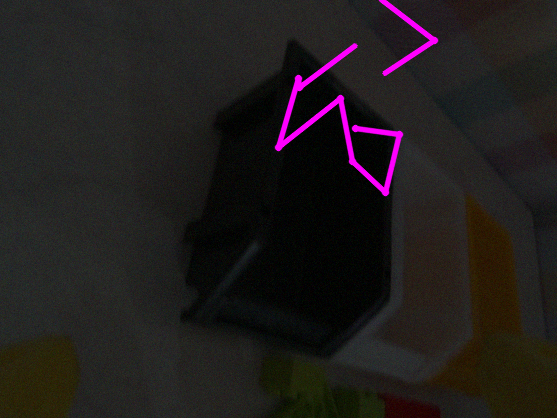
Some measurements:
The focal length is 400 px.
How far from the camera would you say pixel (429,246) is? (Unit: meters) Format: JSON {"value_m": 0.390}
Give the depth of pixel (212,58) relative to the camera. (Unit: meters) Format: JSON {"value_m": 0.313}
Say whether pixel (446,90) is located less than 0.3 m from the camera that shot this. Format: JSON {"value": false}
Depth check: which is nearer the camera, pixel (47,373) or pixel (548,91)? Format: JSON {"value": "pixel (47,373)"}
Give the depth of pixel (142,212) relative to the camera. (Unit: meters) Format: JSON {"value_m": 0.247}
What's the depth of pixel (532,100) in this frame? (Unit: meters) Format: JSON {"value_m": 0.609}
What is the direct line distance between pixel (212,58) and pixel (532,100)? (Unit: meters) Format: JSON {"value_m": 0.531}
